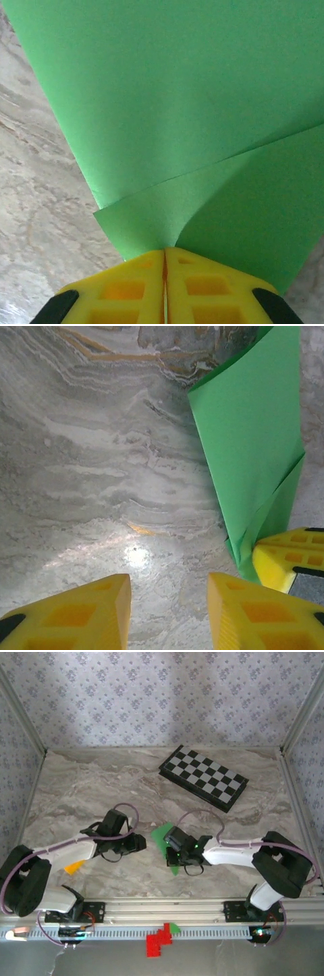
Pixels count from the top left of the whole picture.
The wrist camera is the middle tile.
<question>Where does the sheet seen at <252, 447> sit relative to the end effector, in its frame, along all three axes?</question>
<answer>right 4.9 cm; up 2.7 cm; forward 7.9 cm</answer>
